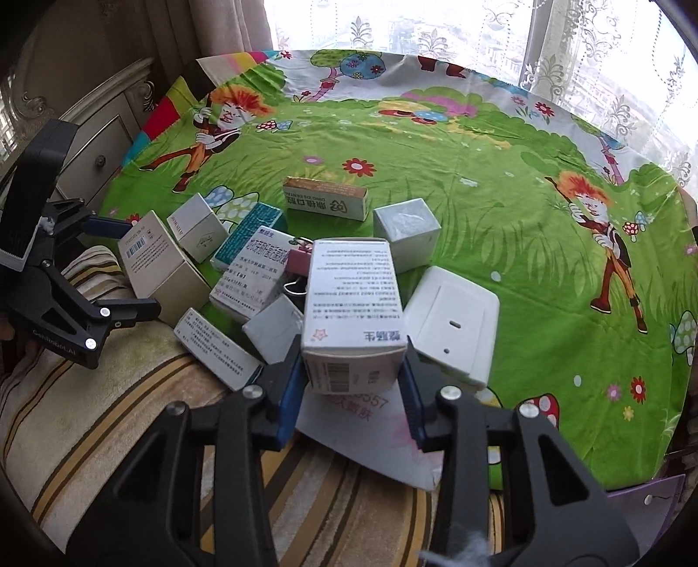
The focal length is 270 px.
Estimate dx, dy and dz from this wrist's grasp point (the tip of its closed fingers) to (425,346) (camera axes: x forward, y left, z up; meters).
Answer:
(0.013, -0.039, -0.006)

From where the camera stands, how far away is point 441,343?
0.472ft

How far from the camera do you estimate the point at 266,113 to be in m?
0.40

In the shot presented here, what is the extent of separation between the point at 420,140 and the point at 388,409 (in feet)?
1.08

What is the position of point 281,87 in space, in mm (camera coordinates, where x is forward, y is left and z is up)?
(439, 146, 374)

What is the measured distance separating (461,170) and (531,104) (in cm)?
32.5

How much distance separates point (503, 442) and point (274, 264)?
0.16m

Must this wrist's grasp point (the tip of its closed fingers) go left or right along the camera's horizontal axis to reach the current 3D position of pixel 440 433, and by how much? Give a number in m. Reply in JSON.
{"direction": "right", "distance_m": 0.024}

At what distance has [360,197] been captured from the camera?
0.22 m

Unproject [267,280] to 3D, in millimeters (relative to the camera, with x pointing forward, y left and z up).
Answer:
(167, 55, -6)

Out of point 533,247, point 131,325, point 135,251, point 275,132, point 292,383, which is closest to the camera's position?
point 292,383

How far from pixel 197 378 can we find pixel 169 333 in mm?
54

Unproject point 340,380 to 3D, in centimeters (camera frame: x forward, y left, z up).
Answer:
(10.7, 0.5, -4.6)

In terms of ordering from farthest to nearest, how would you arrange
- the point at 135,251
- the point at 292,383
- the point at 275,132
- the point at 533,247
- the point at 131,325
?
1. the point at 275,132
2. the point at 533,247
3. the point at 135,251
4. the point at 131,325
5. the point at 292,383

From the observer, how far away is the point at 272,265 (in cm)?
17.3

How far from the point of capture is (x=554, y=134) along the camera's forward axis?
343 millimetres

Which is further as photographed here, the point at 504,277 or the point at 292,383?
the point at 504,277

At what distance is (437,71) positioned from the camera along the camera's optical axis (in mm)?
420

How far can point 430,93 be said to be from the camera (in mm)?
419

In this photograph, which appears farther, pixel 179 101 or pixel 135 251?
pixel 179 101

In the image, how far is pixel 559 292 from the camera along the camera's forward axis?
7.61 inches

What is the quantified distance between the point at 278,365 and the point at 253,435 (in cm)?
3.3

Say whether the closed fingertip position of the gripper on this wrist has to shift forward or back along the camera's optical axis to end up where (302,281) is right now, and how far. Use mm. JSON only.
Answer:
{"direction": "forward", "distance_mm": 40}

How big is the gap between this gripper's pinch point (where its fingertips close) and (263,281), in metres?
0.08

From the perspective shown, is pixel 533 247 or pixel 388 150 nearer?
pixel 533 247

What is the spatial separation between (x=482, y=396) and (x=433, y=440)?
0.12 metres

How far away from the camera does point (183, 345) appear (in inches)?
6.38
